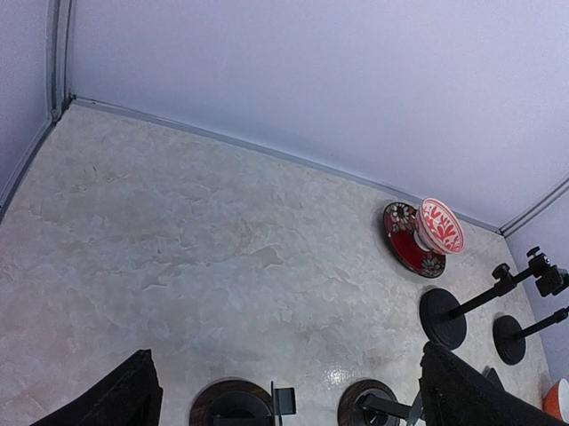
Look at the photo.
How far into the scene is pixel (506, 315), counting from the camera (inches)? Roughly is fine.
22 inches
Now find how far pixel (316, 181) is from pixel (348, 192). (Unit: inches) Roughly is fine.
3 inches
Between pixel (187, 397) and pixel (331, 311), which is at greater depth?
pixel (331, 311)
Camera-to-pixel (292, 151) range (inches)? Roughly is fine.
22 inches
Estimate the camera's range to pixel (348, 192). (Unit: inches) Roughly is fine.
22 inches
